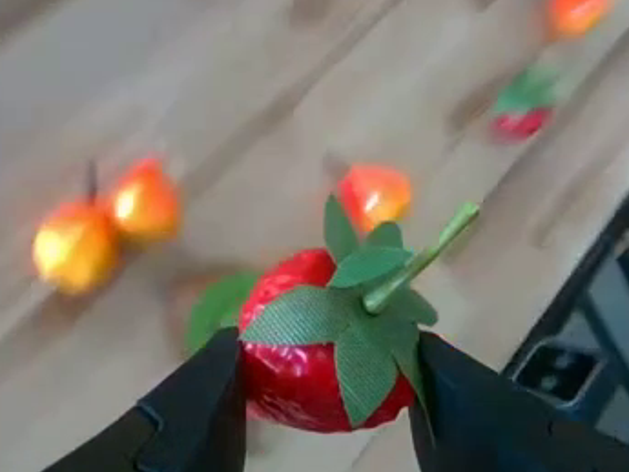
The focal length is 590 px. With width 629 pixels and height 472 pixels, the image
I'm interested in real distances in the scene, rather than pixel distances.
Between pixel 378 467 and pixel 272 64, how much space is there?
0.225 meters

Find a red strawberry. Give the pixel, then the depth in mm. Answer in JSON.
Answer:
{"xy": [319, 341], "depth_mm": 90}

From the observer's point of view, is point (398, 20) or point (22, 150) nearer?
point (22, 150)

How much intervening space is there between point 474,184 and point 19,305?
0.873 feet

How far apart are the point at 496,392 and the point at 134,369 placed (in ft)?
0.679

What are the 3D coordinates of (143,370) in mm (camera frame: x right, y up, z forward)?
(-77, -60, 256)

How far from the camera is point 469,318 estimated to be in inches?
14.51

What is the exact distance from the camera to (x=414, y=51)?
1.129 ft

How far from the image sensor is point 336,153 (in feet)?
1.031

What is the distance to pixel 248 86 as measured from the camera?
286 millimetres

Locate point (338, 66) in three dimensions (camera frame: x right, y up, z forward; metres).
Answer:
(0.012, 0.089, 0.315)

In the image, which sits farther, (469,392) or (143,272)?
(143,272)

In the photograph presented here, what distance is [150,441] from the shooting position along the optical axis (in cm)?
6.2

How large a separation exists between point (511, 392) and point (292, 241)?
0.224 metres

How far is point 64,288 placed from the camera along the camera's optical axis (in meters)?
0.238

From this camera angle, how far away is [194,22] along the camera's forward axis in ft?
0.889

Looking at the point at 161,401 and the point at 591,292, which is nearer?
the point at 161,401

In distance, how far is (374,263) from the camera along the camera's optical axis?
0.312 ft
